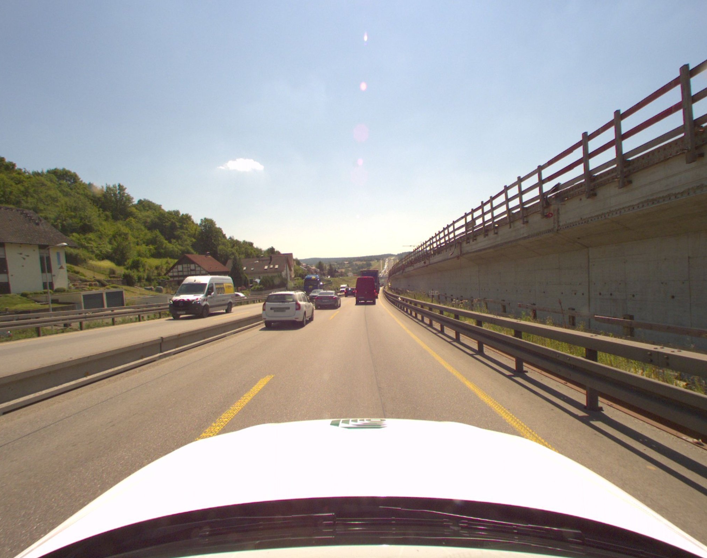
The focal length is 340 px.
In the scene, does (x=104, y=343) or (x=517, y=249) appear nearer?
(x=104, y=343)

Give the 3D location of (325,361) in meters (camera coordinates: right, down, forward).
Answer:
(-0.60, 1.77, 7.30)

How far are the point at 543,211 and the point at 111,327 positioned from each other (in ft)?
64.6

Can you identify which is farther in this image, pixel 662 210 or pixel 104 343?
pixel 104 343

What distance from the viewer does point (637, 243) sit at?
895cm

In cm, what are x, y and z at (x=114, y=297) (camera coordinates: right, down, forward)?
(-2819, 226, 4014)

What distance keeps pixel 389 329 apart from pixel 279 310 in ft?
14.3

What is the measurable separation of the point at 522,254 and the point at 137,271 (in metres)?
75.3

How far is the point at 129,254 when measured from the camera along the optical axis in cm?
7472

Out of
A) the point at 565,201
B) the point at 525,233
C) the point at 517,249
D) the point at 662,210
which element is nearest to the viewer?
the point at 662,210

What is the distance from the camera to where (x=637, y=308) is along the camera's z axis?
9018 mm

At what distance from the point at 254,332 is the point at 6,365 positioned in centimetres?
664

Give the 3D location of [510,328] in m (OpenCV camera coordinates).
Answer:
(2.95, 0.92, 6.38)

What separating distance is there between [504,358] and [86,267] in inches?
2917

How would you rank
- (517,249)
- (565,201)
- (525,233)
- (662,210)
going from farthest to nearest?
(517,249)
(525,233)
(565,201)
(662,210)

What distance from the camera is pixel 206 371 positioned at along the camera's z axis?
261 inches

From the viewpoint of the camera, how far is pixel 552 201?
10936mm

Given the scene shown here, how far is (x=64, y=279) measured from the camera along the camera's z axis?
43050 millimetres

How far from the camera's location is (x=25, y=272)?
3850 centimetres

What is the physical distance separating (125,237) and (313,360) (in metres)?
83.2

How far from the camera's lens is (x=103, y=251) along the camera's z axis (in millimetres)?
69181

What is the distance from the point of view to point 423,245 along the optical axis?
107ft
